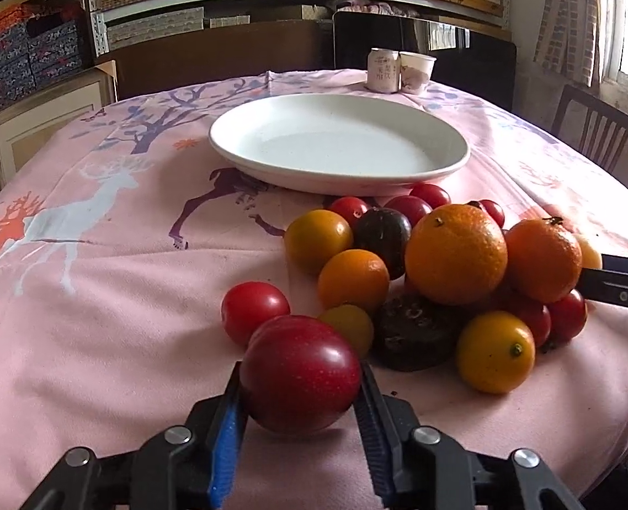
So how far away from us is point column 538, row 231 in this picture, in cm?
~13.0 centimetres

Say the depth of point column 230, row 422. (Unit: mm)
~80 millimetres

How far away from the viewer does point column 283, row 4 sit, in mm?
~1184 millimetres

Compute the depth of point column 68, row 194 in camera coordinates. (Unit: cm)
~28.9 centimetres

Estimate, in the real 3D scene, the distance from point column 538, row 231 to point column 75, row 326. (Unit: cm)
~24.7 centimetres

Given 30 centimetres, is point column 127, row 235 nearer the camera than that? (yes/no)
yes

